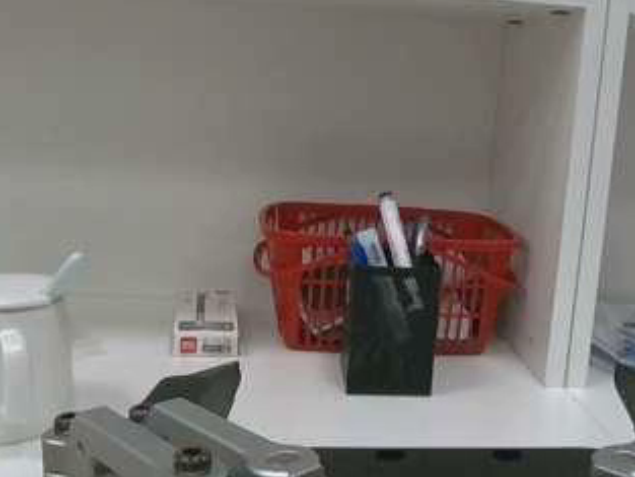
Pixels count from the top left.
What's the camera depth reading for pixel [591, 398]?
66 cm.
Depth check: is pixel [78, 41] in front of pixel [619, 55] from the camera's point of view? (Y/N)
N.
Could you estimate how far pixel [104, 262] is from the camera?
88 cm.
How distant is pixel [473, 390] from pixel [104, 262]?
43 cm.
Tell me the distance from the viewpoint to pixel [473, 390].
67 cm.
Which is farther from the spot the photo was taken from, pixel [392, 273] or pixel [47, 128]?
Pixel [47, 128].
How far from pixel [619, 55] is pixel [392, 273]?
26 cm.
